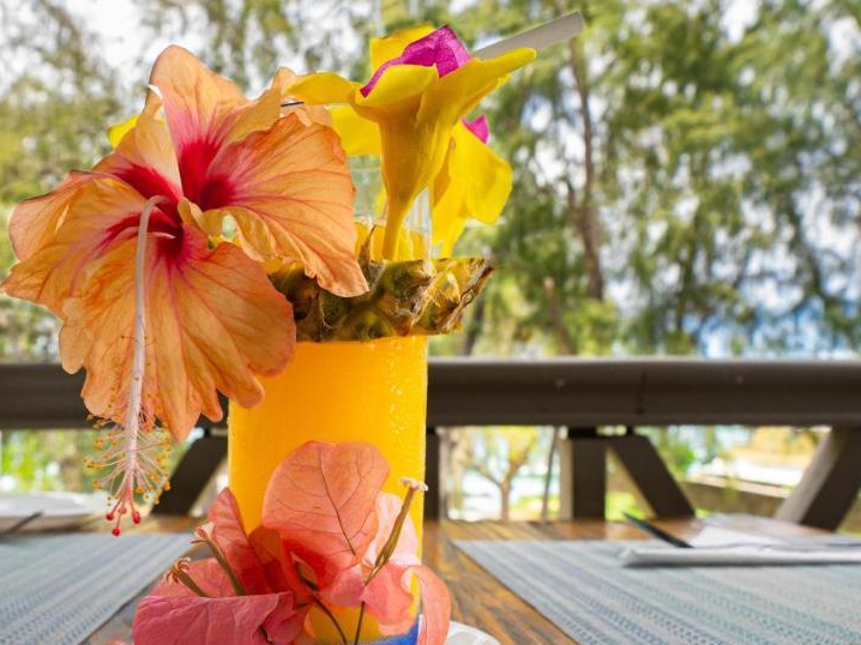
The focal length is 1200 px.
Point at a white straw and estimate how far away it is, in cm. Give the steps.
Location: (535, 37)
Edges: (475, 56), (583, 22)
Span in pixels = sqrt((583 - 475)^2 + (56 - 22)^2) = 113 px
Real span ≈ 4.4 cm
Distance from the camera = focal length * real span / span in pixels = 1200 * 4.4 / 113 = 46.7 cm
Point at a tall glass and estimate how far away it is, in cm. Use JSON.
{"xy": [336, 416], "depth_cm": 47.6}
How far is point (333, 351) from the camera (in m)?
0.476
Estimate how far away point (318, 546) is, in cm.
43.6
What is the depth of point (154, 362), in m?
0.428
